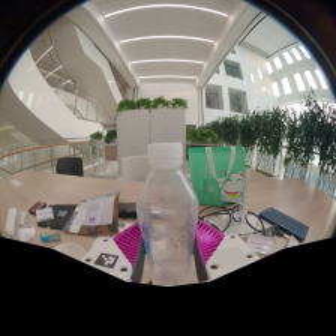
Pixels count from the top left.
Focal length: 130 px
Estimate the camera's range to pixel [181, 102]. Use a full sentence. Relative to the camera, pixel [181, 102] sits at a depth of 2.82 metres.
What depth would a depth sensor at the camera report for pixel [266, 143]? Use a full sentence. Measured from the camera, pixel [266, 143] is 2.39 metres away.
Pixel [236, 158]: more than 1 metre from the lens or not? no
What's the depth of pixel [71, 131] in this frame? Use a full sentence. From the lens, pixel [71, 131] is about 3.22 metres away.
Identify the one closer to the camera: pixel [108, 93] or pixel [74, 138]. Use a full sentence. Looking at pixel [108, 93] and pixel [74, 138], what sits nearer the lens is pixel [74, 138].
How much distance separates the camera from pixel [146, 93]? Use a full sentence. Measured from the camera, pixel [146, 93] is 6.67 metres away.
